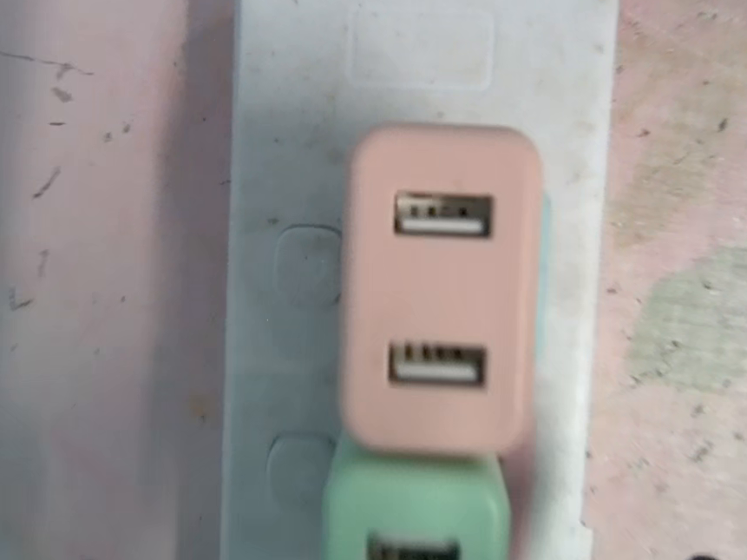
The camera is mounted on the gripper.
> If you stretched a string from the long white power strip at <424, 40> straight to the pinkish-tan plug at <439, 293>, how long would it be?
59 millimeters
> Compute the depth of the pinkish-tan plug at <439, 293> in camera coordinates.
76 millimeters
> Before I do anything, I need to know how wide the pinkish-tan plug at <439, 293> is.
26 millimeters
